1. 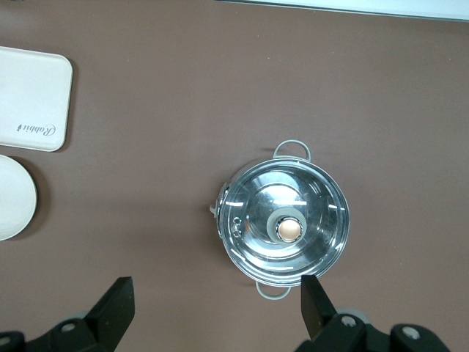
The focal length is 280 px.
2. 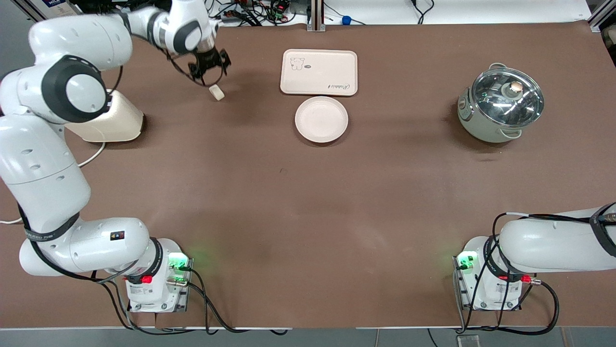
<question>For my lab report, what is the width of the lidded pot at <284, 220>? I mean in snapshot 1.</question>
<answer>24.7cm</answer>
